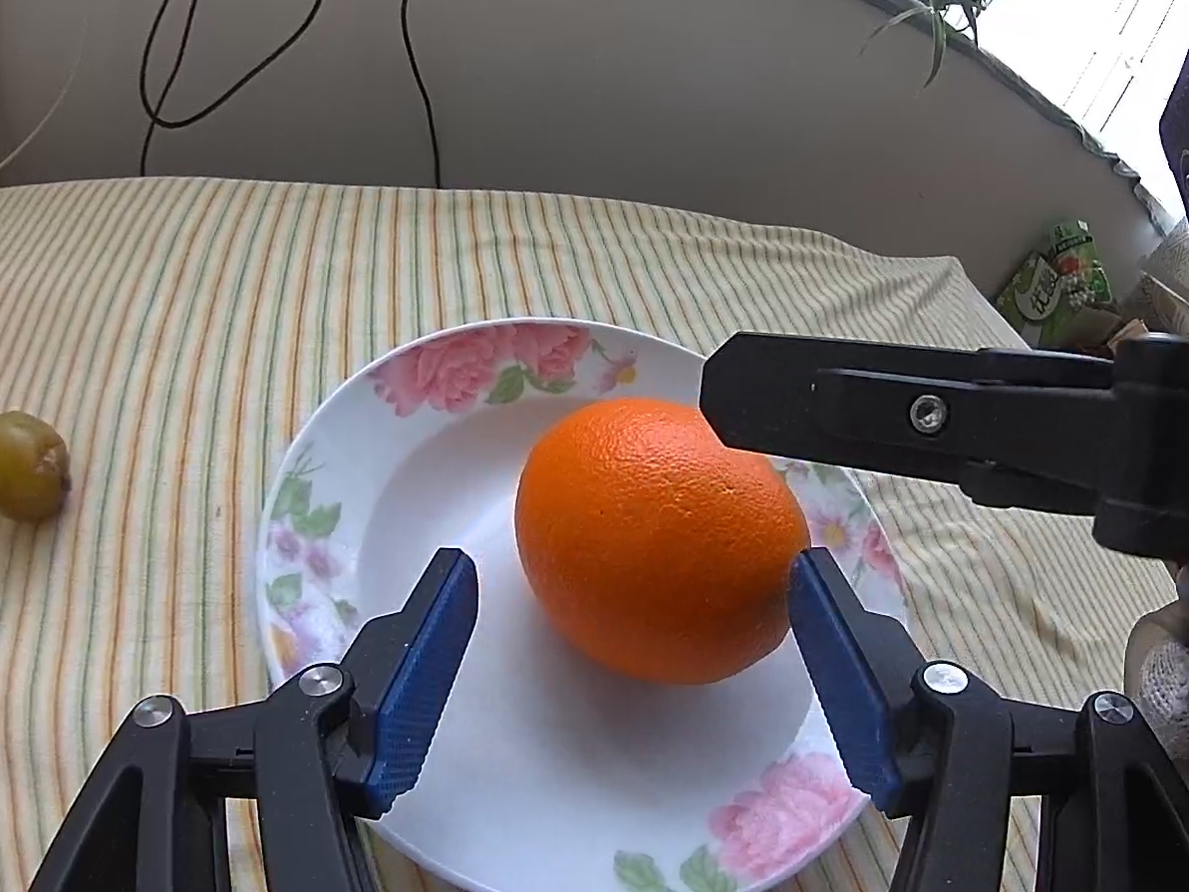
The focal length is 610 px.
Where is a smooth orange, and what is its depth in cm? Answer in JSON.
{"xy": [658, 540], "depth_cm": 11.6}
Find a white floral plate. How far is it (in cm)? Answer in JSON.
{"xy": [575, 792], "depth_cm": 12.0}
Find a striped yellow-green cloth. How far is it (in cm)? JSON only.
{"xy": [176, 325], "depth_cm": 18.4}
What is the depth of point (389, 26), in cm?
33.0
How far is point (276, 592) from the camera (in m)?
0.112
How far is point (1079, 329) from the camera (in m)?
0.680
